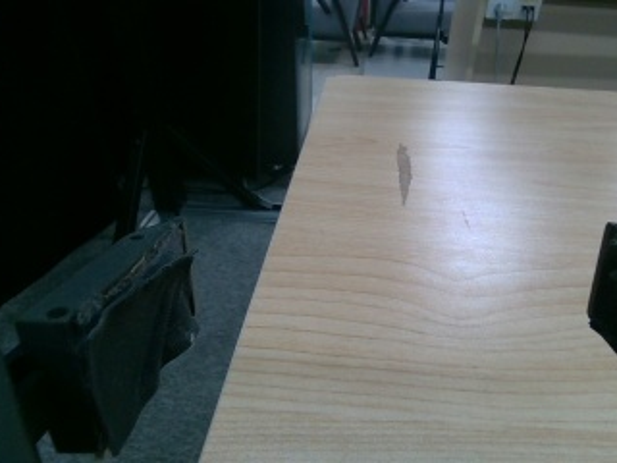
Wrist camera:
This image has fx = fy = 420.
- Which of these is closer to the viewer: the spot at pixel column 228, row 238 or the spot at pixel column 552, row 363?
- the spot at pixel column 552, row 363
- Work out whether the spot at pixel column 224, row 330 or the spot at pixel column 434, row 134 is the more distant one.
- the spot at pixel column 224, row 330
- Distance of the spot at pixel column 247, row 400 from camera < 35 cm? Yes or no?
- yes
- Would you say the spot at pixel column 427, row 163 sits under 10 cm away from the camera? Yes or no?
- no
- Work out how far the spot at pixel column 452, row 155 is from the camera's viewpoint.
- 34.0 cm
